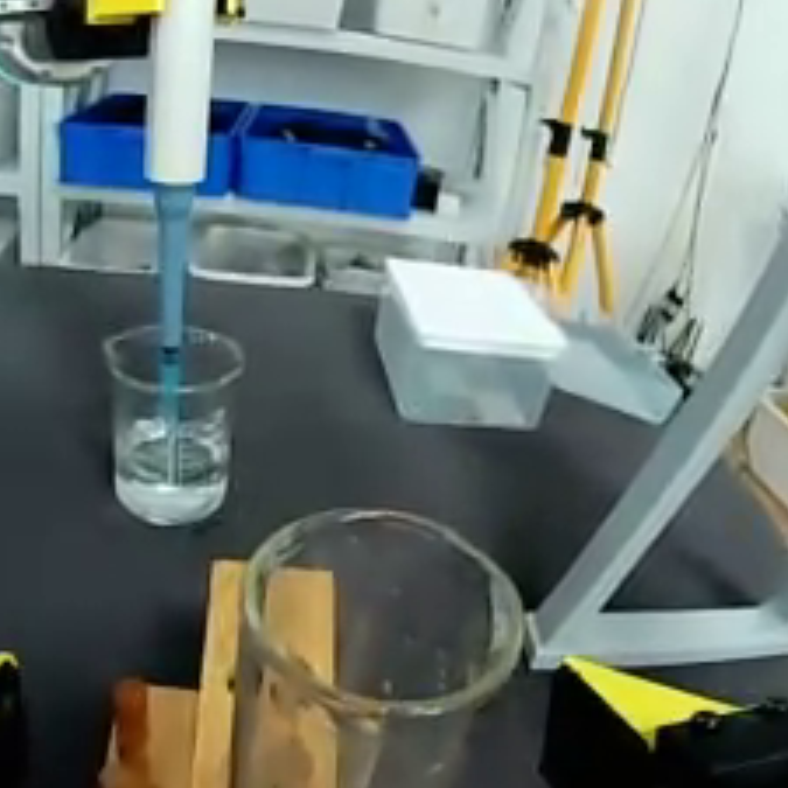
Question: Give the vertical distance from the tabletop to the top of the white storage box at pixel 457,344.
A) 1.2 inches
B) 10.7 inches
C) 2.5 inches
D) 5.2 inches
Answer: C

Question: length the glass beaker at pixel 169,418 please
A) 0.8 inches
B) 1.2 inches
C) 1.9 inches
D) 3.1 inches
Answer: D

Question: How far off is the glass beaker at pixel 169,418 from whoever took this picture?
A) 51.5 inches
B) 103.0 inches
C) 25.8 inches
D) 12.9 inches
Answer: D

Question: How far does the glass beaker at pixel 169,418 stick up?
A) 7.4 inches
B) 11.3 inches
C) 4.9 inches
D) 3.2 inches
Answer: D

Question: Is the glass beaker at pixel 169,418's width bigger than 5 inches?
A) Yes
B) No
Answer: B

